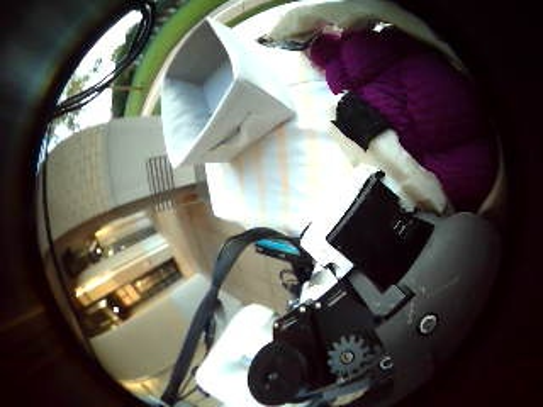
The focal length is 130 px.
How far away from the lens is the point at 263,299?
1955 mm

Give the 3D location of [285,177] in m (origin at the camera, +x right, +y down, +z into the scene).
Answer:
(0.034, -0.049, 0.270)

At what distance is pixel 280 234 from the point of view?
30.0 cm

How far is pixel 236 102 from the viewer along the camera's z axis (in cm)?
12.6

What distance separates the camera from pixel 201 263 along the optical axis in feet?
10.005

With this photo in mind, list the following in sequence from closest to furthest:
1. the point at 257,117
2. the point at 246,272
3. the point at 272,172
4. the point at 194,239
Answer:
the point at 257,117
the point at 272,172
the point at 246,272
the point at 194,239

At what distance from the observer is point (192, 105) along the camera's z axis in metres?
0.279

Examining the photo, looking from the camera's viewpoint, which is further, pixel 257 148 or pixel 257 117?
pixel 257 148

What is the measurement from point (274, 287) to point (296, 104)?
6.840 ft

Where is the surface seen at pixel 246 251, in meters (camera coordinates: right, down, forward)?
(-0.327, 0.730, 1.732)

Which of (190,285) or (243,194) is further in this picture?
(190,285)

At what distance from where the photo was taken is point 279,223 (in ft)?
1.028

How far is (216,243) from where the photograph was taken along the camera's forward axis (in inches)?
84.30

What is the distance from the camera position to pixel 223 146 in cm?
21.8

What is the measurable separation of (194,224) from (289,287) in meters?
2.562

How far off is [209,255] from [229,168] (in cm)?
276.6

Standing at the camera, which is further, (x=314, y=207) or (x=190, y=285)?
(x=190, y=285)

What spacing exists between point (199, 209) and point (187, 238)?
1523mm

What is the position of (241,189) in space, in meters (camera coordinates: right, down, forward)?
(-0.077, -0.030, 0.346)

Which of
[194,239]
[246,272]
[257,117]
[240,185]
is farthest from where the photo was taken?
[194,239]

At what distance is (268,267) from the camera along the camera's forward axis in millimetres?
1591

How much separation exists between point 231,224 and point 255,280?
39.88 inches

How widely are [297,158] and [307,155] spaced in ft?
0.071
